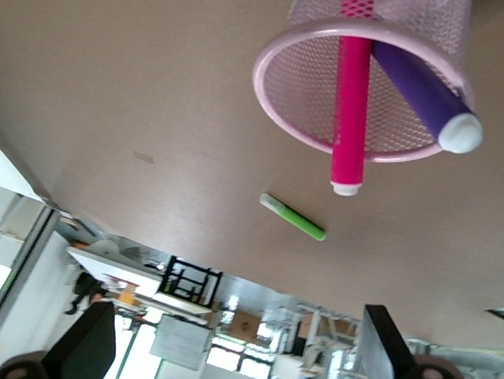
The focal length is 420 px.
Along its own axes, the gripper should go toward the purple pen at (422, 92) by 6.3 centimeters right and 8.4 centimeters up.
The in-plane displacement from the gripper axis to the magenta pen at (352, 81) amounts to 4.2 centimeters right and 8.9 centimeters up.
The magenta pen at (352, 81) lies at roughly 16.4 centimeters from the camera.
